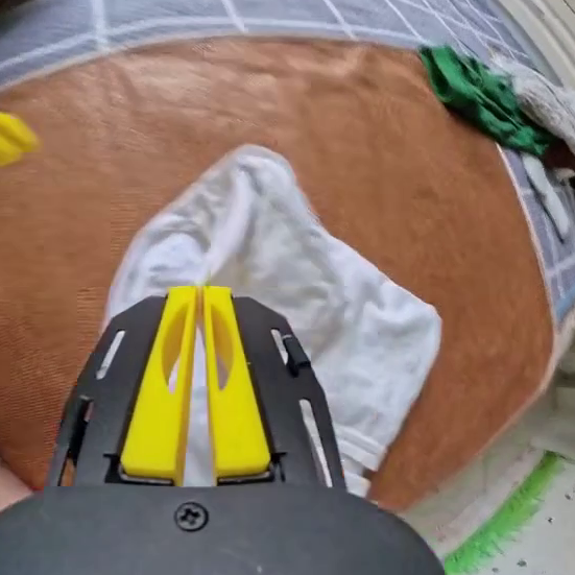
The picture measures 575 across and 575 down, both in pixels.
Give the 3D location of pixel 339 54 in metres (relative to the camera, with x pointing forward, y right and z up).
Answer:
(0.466, 0.125, 0.436)

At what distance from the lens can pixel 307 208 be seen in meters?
0.377

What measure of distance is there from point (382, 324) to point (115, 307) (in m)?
0.331

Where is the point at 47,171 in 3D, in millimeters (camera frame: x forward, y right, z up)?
(267, -289, 152)

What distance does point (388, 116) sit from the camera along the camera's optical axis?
0.477 meters

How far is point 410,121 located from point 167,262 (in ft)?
1.657

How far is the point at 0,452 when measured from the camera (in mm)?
207

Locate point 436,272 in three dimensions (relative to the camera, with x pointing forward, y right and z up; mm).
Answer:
(458, 244, 24)

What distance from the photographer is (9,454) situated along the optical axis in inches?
8.30

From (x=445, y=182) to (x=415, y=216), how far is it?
12.4 centimetres

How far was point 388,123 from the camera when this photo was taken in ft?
1.552

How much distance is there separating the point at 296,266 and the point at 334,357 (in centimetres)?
12.3

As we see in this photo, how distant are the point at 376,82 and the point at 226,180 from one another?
0.383 meters

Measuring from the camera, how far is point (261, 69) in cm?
40.1

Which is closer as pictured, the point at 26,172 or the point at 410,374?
the point at 26,172

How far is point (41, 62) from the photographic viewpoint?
0.268m

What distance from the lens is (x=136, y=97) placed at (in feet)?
1.056

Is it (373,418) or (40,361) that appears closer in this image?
(40,361)

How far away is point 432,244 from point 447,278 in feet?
0.195

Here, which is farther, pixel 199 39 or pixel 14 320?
pixel 199 39

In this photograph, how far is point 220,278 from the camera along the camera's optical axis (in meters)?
0.323
